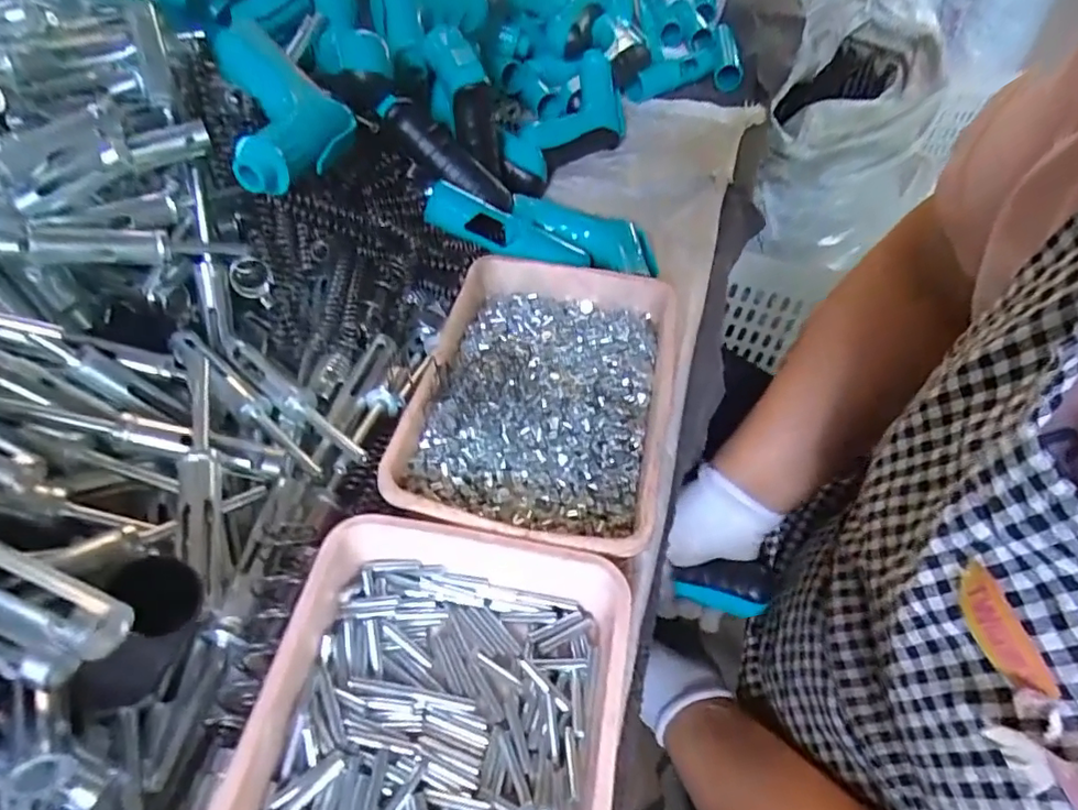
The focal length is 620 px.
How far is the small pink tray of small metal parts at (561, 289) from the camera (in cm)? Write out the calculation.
Opposite edges: (563, 265), (508, 536)
Actual size: about 16.2 cm
Apparent size = sqrt((563 - 508)^2 + (536 - 265)^2) = 277 px
Distance = focal length * actual size / apparent size = 620 * 16.2 / 277 = 36.3 cm
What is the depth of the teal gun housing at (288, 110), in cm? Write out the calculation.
Opposite edges: (212, 36), (339, 152)
Actual size: about 10.7 cm
Apparent size = sqrt((339 - 212)^2 + (152 - 36)^2) = 172 px
Distance = focal length * actual size / apparent size = 620 * 10.7 / 172 = 38.6 cm
